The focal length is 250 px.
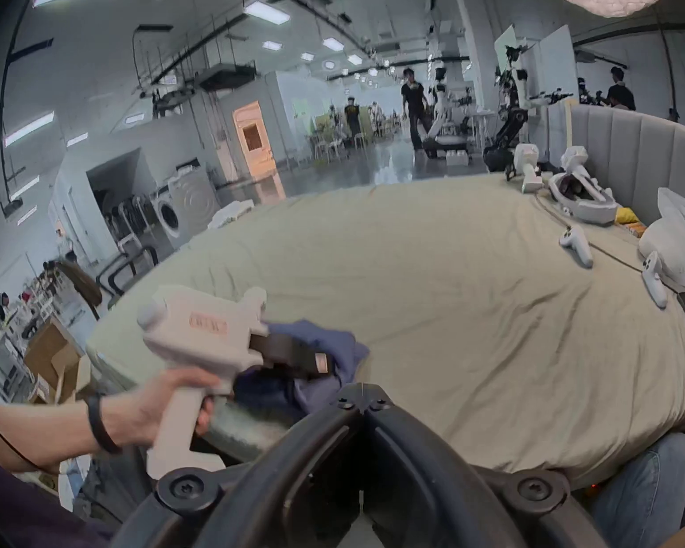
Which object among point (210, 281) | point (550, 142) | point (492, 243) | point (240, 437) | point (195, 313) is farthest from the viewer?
point (550, 142)

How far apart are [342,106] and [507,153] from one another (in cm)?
575.7

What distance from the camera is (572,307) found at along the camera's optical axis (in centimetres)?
30.3

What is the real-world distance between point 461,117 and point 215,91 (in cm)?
701.9

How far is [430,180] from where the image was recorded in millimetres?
1033

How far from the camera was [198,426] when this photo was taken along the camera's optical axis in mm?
200

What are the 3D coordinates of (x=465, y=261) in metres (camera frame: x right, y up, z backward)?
(0.258, 0.028, -0.485)

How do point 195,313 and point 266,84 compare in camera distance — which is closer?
point 195,313

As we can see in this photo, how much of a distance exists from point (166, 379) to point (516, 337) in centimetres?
43.9

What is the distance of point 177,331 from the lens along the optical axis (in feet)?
0.66

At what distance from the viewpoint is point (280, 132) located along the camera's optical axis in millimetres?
6234

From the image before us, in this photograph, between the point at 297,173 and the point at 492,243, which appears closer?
the point at 492,243

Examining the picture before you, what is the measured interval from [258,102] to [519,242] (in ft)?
25.44

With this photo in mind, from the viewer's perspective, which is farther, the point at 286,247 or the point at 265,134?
the point at 265,134

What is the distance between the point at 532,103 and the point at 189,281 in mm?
2963

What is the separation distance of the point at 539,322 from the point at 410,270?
0.899ft

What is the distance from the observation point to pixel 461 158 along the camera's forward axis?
2986 millimetres

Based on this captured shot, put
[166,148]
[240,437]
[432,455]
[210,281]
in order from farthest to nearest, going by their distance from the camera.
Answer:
[166,148] > [210,281] > [240,437] > [432,455]

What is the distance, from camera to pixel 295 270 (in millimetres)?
615

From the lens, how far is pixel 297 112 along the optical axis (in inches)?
243.15

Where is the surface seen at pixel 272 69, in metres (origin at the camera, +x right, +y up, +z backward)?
(-2.177, 5.896, -5.566)

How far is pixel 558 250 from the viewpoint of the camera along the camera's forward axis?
427 mm

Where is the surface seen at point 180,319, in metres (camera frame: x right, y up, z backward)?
(-0.155, -0.043, -0.207)
